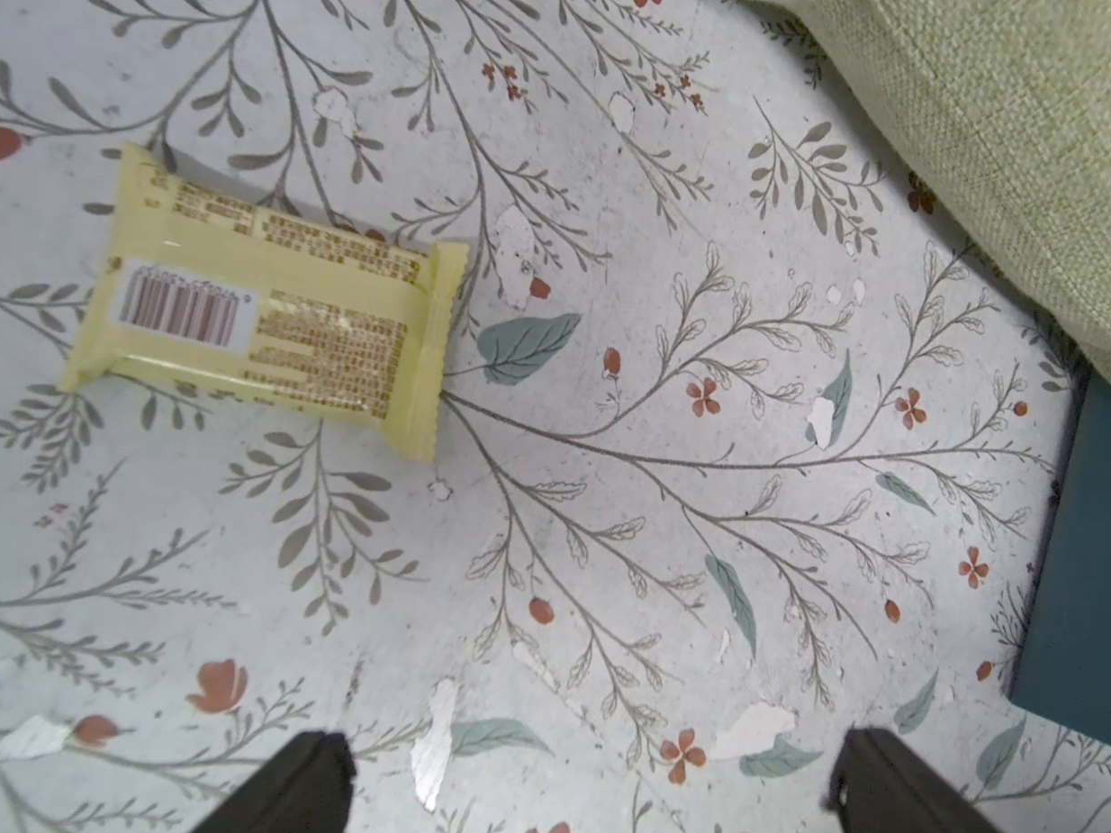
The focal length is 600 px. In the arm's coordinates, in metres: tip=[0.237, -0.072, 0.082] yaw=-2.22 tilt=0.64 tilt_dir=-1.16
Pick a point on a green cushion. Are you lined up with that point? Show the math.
Green cushion: pixel (1104, 51)
Going straight down, the gripper lands at: (517, 639)
Offset right in the picture ≈ 0.111 m
Offset up in the picture ≈ 0.127 m
Picture right, in the arm's axes = (cos(yaw), sin(yaw)) = (cos(-2.22), sin(-2.22)) = (-0.605, -0.797)
Picture up, in the arm's axes = (-sin(yaw), cos(yaw)) = (0.797, -0.605)
Move = offset right * picture right + offset up * picture up = 0.111 * (-0.605, -0.797) + 0.127 * (0.797, -0.605) = (0.034, -0.165) m
New position = tip + move = (0.237, -0.072) + (0.034, -0.165) = (0.271, -0.237) m
Distance to move = sqrt(0.034^2 + (-0.165)^2) = 0.168 m
Lined up (within 0.02 m)? 0.168 >= 0.02, so no
